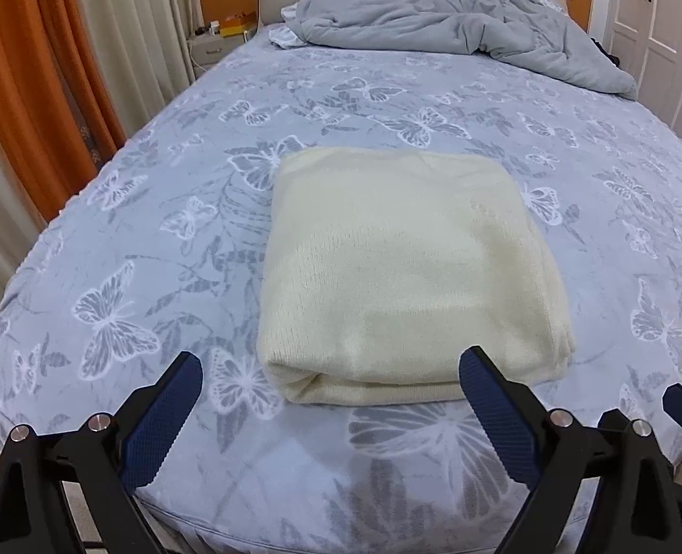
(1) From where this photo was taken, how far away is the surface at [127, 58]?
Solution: 38.3 inches
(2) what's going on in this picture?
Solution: a gripper's dark fingers are in front of a bed, where a piece of cream fabric lies folded on a patterned sheet.
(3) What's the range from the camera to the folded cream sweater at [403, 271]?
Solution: 8.4 inches
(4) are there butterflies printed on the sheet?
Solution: yes, white ones
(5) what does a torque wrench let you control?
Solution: how tightly a bolt is turned
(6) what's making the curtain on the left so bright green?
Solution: it's not green, it's orange
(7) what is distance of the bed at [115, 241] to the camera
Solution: 13.0 inches
